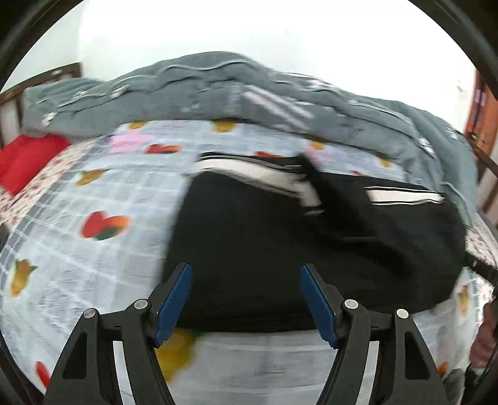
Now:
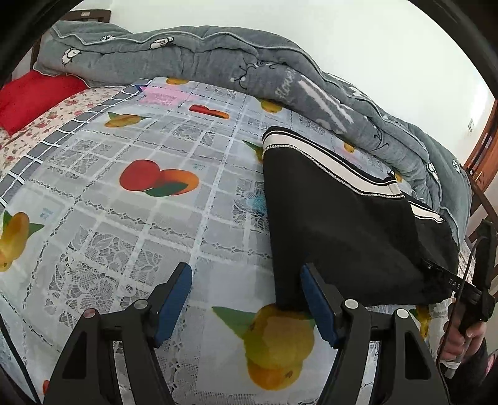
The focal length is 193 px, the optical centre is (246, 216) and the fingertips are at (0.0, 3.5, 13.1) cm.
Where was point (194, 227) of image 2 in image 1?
[120, 262]
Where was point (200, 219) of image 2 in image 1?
[124, 255]
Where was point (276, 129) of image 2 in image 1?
[203, 155]
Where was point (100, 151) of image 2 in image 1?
[71, 208]
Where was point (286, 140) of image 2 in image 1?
[207, 164]
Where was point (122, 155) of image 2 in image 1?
[85, 210]
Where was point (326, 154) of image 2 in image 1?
[256, 167]
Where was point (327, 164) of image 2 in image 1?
[254, 175]
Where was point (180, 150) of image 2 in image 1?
[125, 196]
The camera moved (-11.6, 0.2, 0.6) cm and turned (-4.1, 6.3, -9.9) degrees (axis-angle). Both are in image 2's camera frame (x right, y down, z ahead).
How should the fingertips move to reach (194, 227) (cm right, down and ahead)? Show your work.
In image 1: (120, 262)
Lens distortion: too large to triangulate
Depth by eye ≈ 14.8 cm
Right of the camera = (x - centre x) · depth / focal length = (194 - 246) · 14.8 / 193 = -4.0 cm
Down from the camera = (y - centre y) · depth / focal length = (227 - 216) · 14.8 / 193 = 0.8 cm
From the fingertips = (right, down, depth) - fingertips = (-4.0, 0.8, 14.8) - (0.0, 3.5, 13.1) = (-4.0, -2.7, 1.7) cm
Would the fingertips close on that exact spot? no
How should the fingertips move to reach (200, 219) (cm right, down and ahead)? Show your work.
In image 1: (124, 255)
Lens distortion: too large to triangulate
Depth by eye ≈ 15.6 cm
Right of the camera = (x - centre x) · depth / focal length = (200 - 246) · 15.6 / 193 = -3.7 cm
Down from the camera = (y - centre y) · depth / focal length = (219 - 216) · 15.6 / 193 = 0.2 cm
From the fingertips = (right, down, depth) - fingertips = (-3.7, 0.2, 15.6) - (0.0, 3.5, 13.1) = (-3.7, -3.3, 2.5) cm
Would the fingertips close on that exact spot? no
